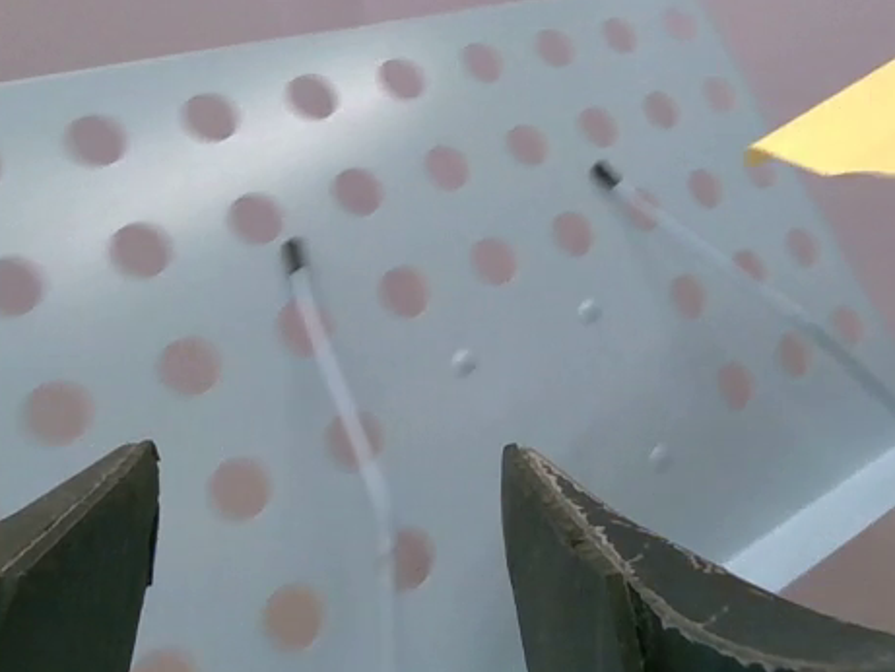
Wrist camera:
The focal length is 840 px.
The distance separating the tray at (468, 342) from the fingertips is 7 in.
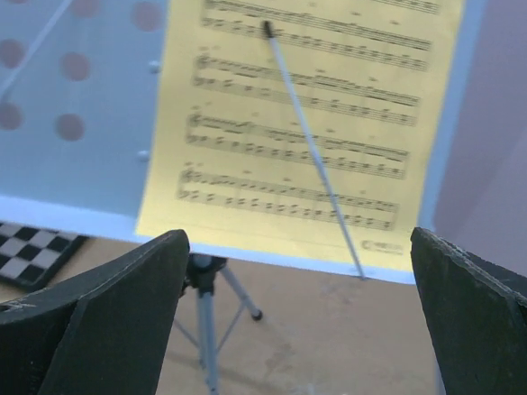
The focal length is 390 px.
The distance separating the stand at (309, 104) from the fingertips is 6 in.
